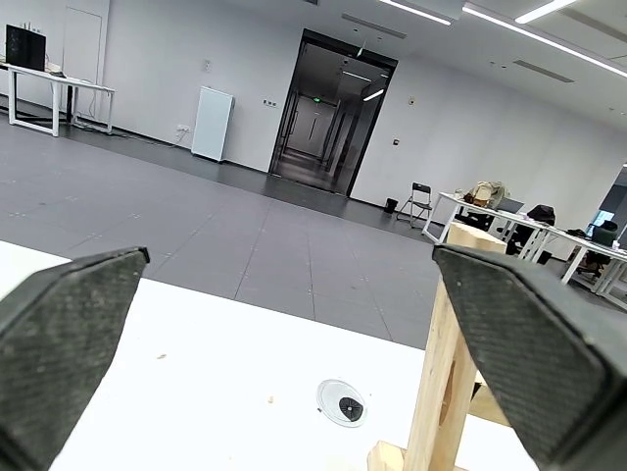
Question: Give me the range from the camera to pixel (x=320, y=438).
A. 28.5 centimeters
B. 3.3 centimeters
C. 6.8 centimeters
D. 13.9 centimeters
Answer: A

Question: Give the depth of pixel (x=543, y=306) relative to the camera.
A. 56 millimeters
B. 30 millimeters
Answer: A

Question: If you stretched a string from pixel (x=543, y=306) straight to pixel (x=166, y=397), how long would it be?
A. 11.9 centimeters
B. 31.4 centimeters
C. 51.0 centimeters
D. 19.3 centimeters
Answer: B

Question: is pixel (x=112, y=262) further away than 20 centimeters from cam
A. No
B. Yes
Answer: A

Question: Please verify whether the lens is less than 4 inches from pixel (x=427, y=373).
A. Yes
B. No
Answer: B

